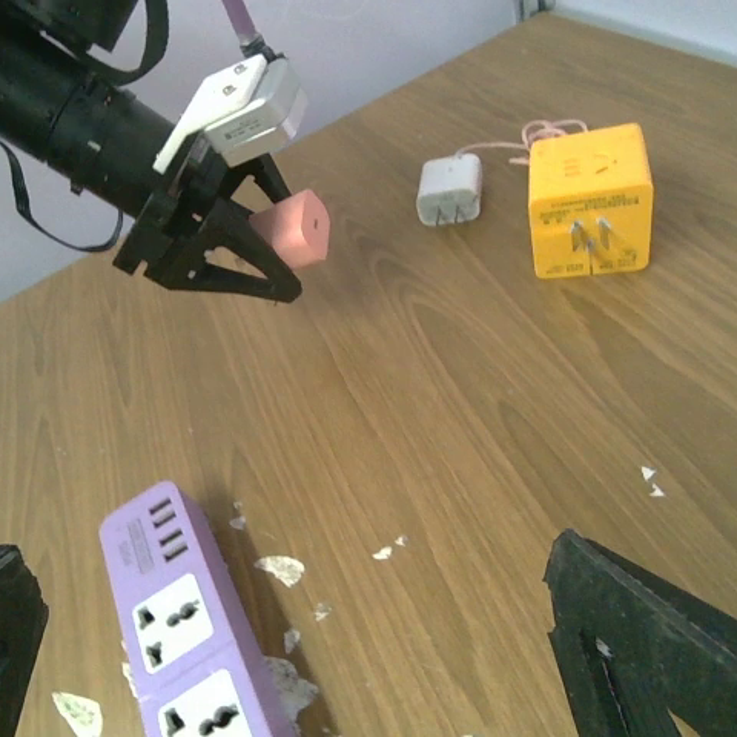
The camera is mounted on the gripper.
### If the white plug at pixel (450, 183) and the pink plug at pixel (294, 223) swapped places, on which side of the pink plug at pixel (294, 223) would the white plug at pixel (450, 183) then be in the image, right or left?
Left

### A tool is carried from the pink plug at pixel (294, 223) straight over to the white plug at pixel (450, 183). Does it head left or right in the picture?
Right

